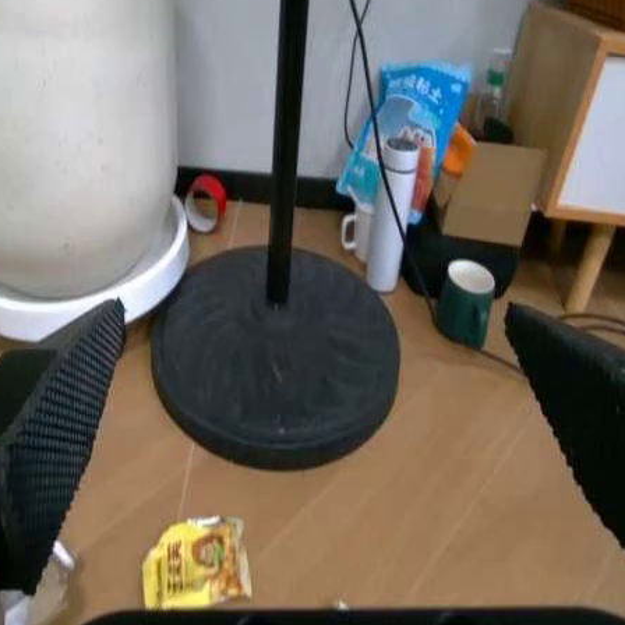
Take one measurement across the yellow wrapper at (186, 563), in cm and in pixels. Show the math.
Real size ≈ 12.7 cm
Edge pixels: (141, 568), (248, 558)
Size in pixels = sqrt((248 - 141)^2 + (568 - 558)^2) = 107 px
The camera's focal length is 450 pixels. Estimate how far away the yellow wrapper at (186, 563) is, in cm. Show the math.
Depth = focal length * real size / size in pixels = 450 * 12.7 / 107 = 53.4 cm
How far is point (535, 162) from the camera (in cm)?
78.0
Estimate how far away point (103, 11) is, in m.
0.550
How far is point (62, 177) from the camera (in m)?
0.599
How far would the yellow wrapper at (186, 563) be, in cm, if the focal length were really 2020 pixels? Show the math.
Depth = focal length * real size / size in pixels = 2020 * 12.7 / 107 = 239.8 cm
